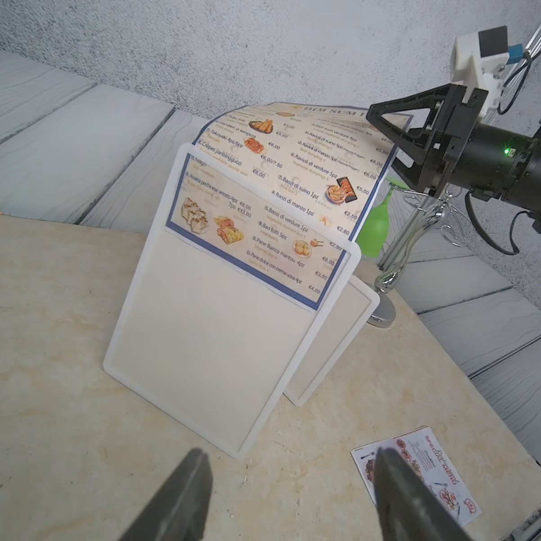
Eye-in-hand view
- How far must the end effector move forward until its tips are level with the rack at <216, 351>? Answer in a sentence.
- The rack at <216, 351> is 0.229m ahead.
- What lateral correction lines the TCP up with the rack at <216, 351>? Tell me briefly.
- 0.081m to the left, more or less.
